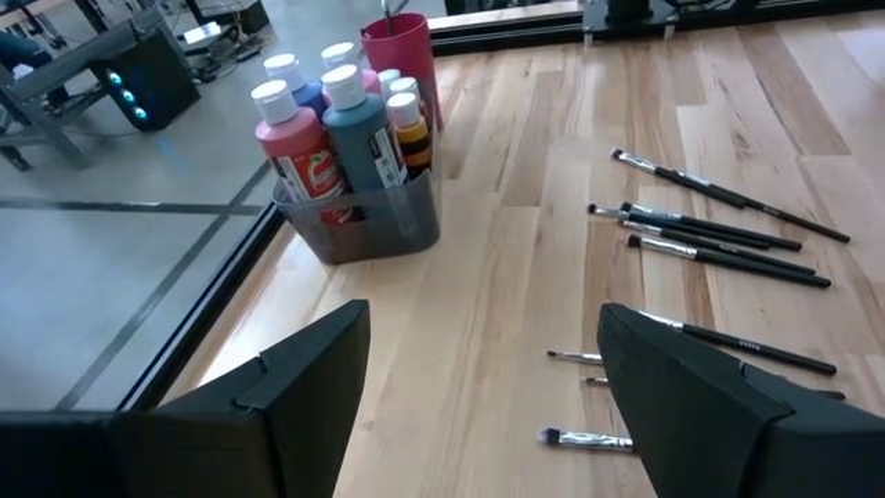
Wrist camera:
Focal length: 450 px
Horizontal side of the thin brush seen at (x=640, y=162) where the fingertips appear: left
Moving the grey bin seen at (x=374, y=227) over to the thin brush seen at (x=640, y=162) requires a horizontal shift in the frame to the right.
